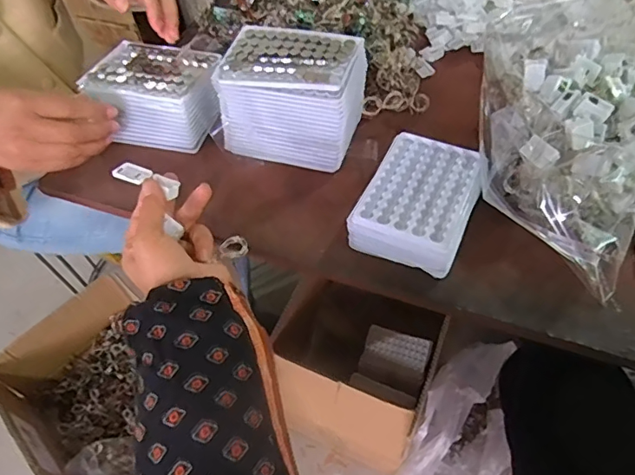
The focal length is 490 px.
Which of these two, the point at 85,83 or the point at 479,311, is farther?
the point at 85,83

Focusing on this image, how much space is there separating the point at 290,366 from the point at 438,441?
0.29 m

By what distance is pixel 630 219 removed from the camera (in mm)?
444

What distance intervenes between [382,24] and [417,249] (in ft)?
1.05

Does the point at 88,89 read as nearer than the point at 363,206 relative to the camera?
No

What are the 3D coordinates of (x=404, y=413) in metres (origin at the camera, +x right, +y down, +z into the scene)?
(0.139, 0.281, 0.778)

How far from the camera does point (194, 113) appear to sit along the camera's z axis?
513 millimetres

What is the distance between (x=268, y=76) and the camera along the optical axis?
458 mm

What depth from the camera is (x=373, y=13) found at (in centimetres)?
58.3

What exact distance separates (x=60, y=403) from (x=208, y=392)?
0.82m

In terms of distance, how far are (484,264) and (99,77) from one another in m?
0.44

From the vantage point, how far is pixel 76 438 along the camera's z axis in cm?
93.0

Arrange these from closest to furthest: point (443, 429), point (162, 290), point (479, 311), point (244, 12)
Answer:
point (162, 290), point (479, 311), point (244, 12), point (443, 429)

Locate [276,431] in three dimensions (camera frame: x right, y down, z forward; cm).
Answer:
(-2.7, 12.8, 32.2)

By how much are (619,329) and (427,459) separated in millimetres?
557

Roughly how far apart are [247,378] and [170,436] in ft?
0.20

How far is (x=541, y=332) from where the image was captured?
0.39 meters

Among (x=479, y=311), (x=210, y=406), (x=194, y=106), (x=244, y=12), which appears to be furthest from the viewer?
(x=244, y=12)

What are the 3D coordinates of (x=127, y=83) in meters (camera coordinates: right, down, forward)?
(-0.201, -0.162, 0.515)

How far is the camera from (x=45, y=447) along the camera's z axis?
84.8cm

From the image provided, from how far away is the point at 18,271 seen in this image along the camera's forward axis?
4.401 feet

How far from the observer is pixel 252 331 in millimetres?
360

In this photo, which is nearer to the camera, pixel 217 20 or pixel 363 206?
pixel 363 206
